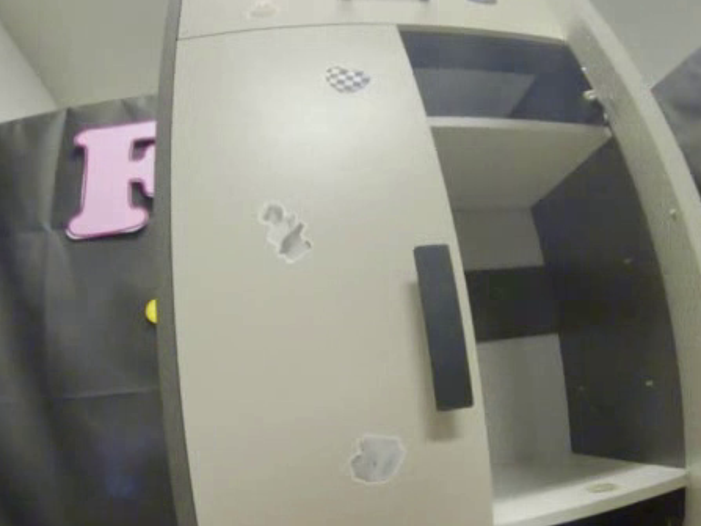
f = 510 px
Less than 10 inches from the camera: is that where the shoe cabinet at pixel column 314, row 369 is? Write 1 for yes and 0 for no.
0
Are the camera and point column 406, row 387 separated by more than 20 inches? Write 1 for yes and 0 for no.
0
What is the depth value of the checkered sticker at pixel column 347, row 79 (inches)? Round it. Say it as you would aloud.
Nineteen inches.
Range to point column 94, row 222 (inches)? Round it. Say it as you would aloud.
Forty inches.
